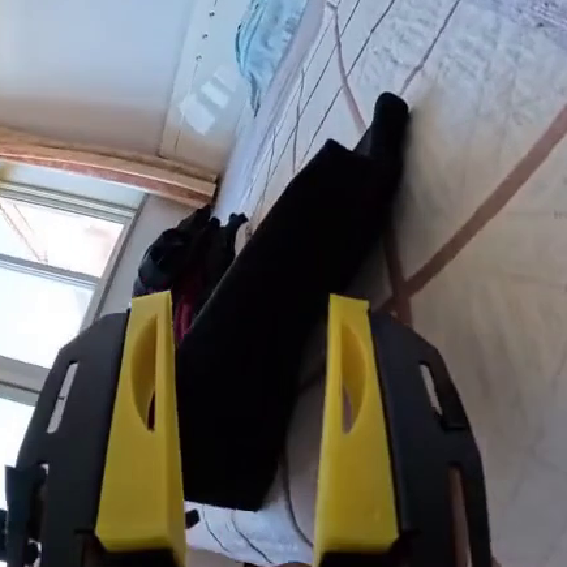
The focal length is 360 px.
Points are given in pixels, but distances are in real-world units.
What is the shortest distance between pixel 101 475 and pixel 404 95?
35.6cm

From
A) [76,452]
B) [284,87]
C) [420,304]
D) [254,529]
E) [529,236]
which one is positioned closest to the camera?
[76,452]

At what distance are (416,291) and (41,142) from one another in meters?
3.018

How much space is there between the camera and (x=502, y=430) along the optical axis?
0.132 meters

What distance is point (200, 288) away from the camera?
762 mm

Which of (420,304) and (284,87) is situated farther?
(284,87)

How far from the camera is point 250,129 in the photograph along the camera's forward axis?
182.8 centimetres

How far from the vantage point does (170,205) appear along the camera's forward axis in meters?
2.591

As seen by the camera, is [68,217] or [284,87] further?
[68,217]

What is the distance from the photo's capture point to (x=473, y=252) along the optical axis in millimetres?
176

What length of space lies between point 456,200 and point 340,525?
0.631 ft

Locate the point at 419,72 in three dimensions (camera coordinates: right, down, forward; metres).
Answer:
(0.121, -0.191, 0.291)

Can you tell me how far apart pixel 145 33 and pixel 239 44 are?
26.44 inches

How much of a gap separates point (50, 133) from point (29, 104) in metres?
0.290

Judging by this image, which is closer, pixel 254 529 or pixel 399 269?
pixel 399 269

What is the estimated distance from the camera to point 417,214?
0.775 ft

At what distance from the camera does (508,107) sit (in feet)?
0.556

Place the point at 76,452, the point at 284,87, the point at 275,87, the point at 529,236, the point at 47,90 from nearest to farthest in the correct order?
the point at 76,452 → the point at 529,236 → the point at 284,87 → the point at 275,87 → the point at 47,90

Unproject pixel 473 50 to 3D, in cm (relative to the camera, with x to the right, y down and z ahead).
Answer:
(13.4, -16.9, 21.5)

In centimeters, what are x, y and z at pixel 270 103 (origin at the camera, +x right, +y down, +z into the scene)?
(-4.5, -73.5, 141.8)

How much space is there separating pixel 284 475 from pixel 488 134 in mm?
310

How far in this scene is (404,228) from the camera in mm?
247

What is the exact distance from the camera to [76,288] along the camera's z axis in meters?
2.174
